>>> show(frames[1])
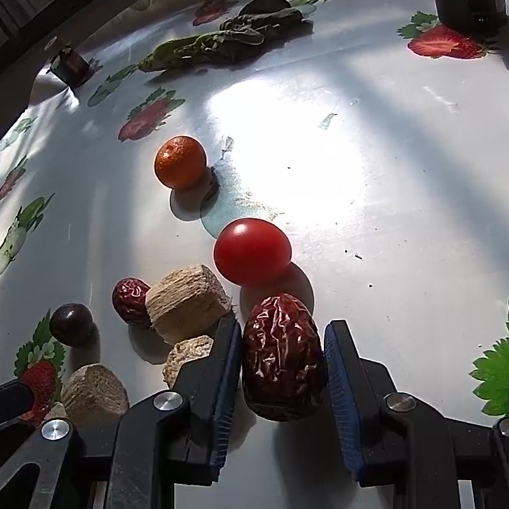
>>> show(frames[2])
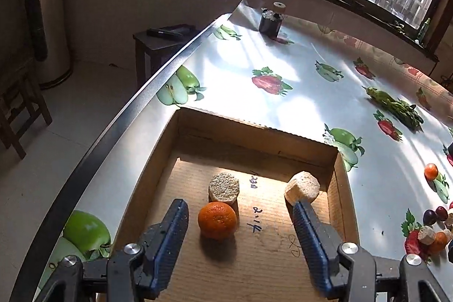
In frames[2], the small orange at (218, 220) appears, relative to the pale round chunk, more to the left.
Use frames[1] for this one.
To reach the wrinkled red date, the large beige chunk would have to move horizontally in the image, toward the right.
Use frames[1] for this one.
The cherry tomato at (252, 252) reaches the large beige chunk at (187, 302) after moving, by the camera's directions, 0.026 metres to the left, 0.020 metres down and 0.003 metres back.
